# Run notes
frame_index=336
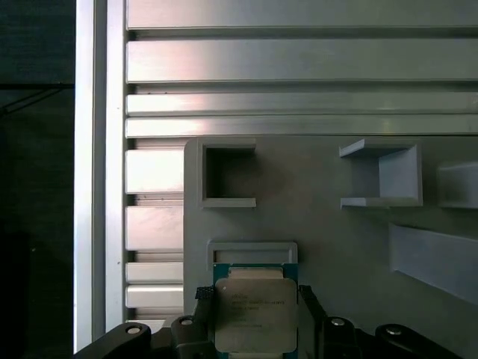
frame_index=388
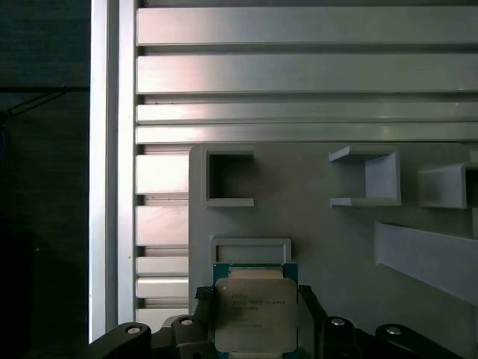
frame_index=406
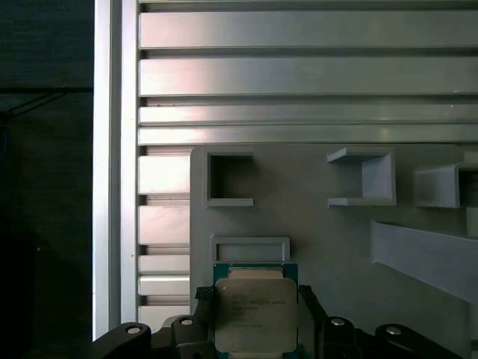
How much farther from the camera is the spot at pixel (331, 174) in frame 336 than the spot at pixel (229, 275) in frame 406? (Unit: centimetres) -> 4.8
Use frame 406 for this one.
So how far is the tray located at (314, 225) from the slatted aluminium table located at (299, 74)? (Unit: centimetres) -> 12.3
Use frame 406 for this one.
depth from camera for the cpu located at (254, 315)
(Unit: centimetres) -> 15.0
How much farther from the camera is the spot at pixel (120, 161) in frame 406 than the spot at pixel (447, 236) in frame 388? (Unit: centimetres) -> 9.0
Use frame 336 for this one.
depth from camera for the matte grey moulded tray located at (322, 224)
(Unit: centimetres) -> 20.3
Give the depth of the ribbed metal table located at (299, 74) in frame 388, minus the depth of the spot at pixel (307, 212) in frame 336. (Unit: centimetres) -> 3.3
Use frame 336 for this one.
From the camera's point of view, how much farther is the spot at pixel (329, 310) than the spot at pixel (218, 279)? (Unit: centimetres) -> 4.3
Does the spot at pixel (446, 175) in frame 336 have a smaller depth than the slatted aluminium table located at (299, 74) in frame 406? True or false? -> true
